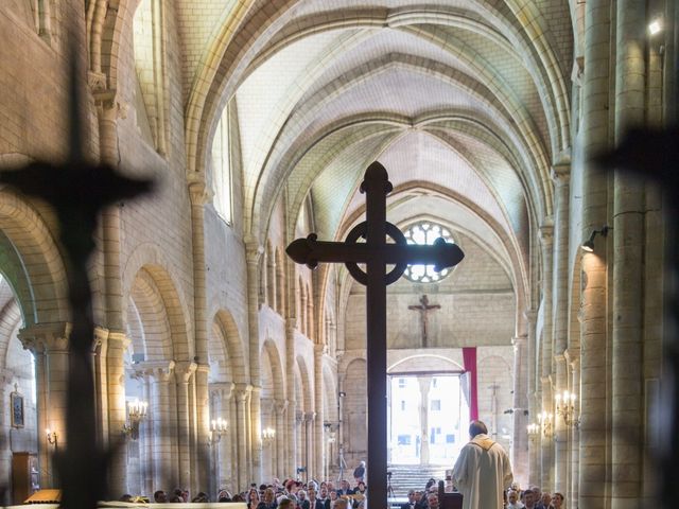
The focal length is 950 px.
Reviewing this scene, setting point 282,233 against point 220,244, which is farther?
point 282,233

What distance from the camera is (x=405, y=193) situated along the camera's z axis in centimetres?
3694

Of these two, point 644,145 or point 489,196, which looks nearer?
point 644,145

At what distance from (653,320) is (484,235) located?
3194 centimetres

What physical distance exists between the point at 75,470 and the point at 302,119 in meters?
23.3

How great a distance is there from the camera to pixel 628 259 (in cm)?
849

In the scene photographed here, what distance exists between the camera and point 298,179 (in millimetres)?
29203

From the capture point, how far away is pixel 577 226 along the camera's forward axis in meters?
15.9

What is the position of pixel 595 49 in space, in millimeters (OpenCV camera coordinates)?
(2789, -2235, 10312)

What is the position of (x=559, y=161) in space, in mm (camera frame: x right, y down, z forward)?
(4172, -1759, 17953)

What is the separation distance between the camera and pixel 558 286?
18.2 m

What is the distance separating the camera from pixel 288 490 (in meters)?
18.5

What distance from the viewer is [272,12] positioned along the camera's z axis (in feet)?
61.2

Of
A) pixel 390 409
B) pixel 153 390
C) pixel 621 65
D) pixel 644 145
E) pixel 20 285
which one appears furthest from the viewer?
pixel 390 409

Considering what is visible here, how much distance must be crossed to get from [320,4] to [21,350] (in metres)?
10.0

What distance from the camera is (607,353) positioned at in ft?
32.2

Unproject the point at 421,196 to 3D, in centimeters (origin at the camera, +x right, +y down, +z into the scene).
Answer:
(337, -237, 3881)

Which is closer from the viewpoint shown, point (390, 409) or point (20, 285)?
point (20, 285)

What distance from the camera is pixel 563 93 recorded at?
17250 mm

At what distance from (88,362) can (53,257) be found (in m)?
10.4

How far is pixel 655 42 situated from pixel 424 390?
36.7m

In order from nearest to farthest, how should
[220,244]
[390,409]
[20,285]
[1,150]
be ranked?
[1,150] < [20,285] < [220,244] < [390,409]

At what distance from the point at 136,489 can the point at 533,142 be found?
12.4 metres
